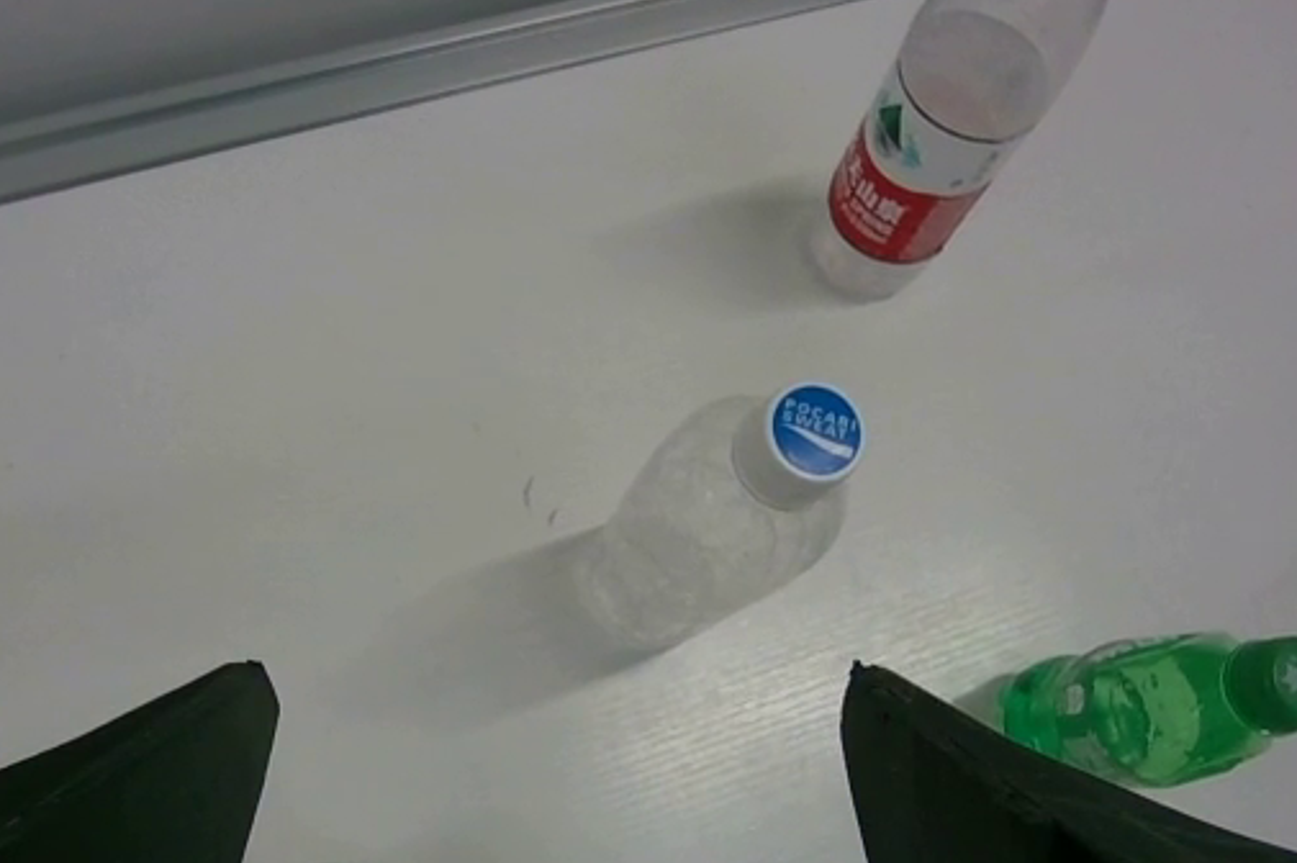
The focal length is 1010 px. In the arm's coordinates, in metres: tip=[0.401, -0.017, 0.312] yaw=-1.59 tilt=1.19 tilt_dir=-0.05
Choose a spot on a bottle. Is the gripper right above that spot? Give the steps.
Bottle: pixel (1002, 29)
Spot straight below the gripper: (525, 826)
Error right in the image ~ 0.164 m
Error up in the image ~ 0.263 m
Image right, in the arm's axes = (cos(yaw), sin(yaw)) = (cos(-1.59), sin(-1.59)) = (-0.019, -1.000)
Image up, in the arm's axes = (-sin(yaw), cos(yaw)) = (1.000, -0.019)
Move = error right * image right + error up * image up = 0.164 * (-0.019, -1.000) + 0.263 * (1.000, -0.019) = (0.260, -0.169) m
Target = tip + move = (0.401, -0.017) + (0.260, -0.169) = (0.661, -0.186) m
Length of the move = sqrt(0.260**2 + (-0.169)**2) = 0.310 m
Lined up (within 0.02 m)? 0.310 >= 0.02, so no
